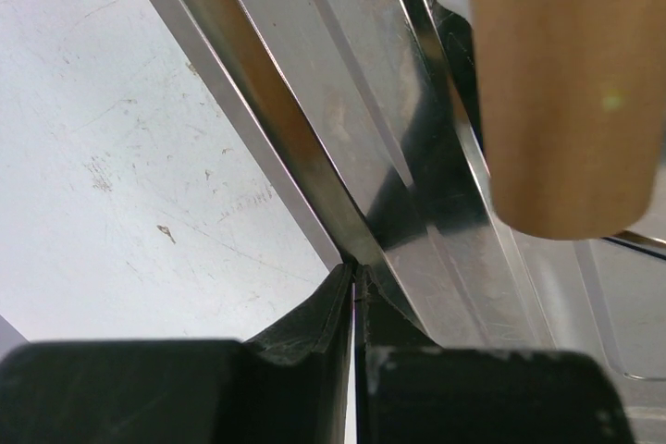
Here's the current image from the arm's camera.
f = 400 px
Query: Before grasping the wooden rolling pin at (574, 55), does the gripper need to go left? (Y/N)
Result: N.
